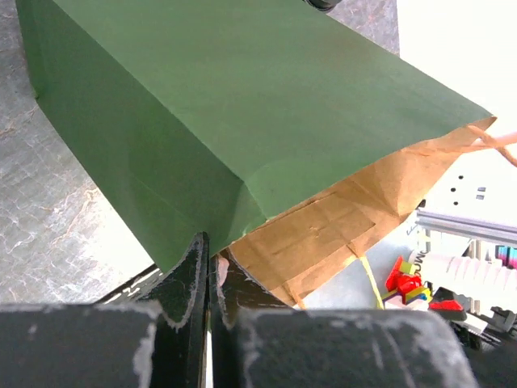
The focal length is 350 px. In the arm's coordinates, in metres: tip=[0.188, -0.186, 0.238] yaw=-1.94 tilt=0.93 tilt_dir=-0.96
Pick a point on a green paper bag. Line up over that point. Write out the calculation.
Green paper bag: at (223, 103)
Going straight down, the gripper lands at: (64, 186)
Offset right in the image ≈ -0.001 m
Offset up in the image ≈ 0.055 m
Image right, in the arm's axes = (cos(yaw), sin(yaw)) = (cos(-1.94), sin(-1.94)) = (-0.361, -0.933)
Image up, in the arm's axes = (-sin(yaw), cos(yaw)) = (0.933, -0.361)
Move = offset right · image right + offset up · image up = -0.001 · (-0.361, -0.933) + 0.055 · (0.933, -0.361) = (0.052, -0.019) m
Goal = tip + move = (0.188, -0.186) + (0.052, -0.019) = (0.240, -0.205) m
Distance to move = √(0.052² + (-0.019)²) = 0.055 m
Already lined up (within 0.02 m)? 0.055 ≥ 0.02, so no
